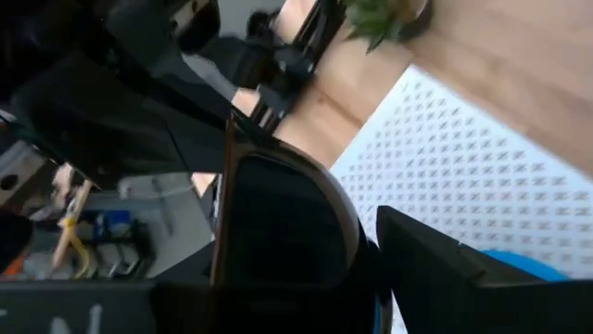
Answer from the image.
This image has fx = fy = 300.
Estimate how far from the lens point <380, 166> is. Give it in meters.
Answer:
It's roughly 0.330 m from the lens.
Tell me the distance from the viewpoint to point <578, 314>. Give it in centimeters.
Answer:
That's 3.8 cm.
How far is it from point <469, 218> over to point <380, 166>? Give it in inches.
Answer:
My estimate is 4.0 in.
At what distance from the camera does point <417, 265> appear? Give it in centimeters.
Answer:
Maybe 7.7 cm.
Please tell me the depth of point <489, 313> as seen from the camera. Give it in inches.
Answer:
The camera is 2.1 in from point <489, 313>.
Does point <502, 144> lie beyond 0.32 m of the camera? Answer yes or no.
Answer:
no
